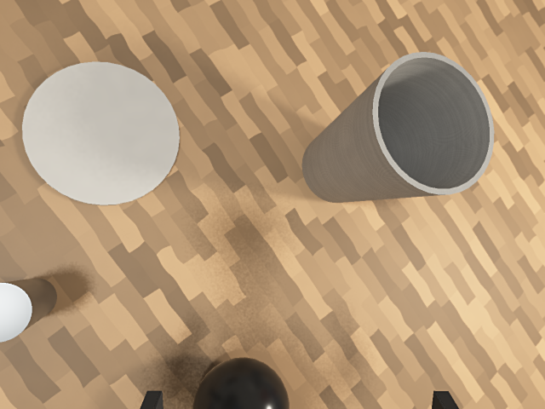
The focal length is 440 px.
Is the separation between the cup at (415, 131) and the camera under 15 centimetres? Answer yes or no.
No.

How much farther into the scene does the ball at (241, 387) lie than the cylinder at (24, 305)?
5.8 centimetres.

camera to the coaster at (100, 133) distance pls
27.9 centimetres.

Determine whether the point at (471, 212) or the point at (246, 141) is closer to the camera.
The point at (246, 141).

How far are the cylinder at (24, 305) and the cup at (415, 131) from each other?
23.8 centimetres.

Would you say the point at (43, 145) sits under 15 centimetres away from the camera? Answer yes or no.
No.

